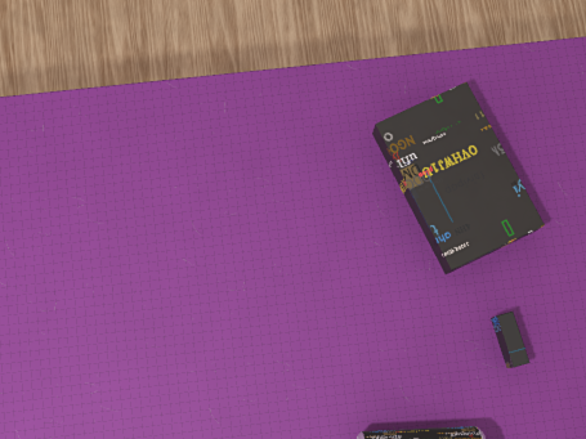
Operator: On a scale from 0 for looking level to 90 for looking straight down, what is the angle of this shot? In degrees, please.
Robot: 77°
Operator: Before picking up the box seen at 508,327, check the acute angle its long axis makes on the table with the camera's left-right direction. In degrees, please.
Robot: 74°
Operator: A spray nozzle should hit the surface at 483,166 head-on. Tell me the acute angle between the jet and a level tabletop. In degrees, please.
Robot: 90°
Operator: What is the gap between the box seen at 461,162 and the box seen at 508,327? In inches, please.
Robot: 2.4 inches
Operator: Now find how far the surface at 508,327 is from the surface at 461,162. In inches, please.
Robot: 7.0 inches
